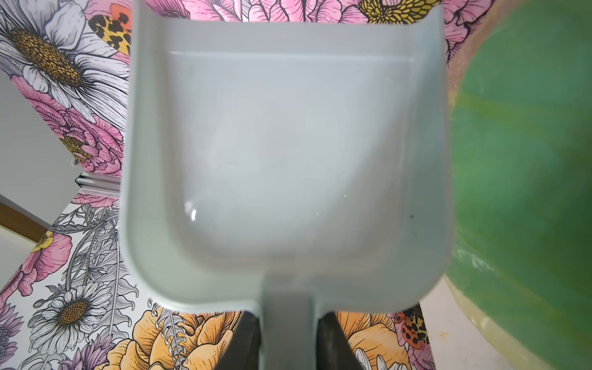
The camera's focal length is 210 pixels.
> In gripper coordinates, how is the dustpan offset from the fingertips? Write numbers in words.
left: zero millimetres; up: thirty-seven millimetres; forward: twenty-nine millimetres
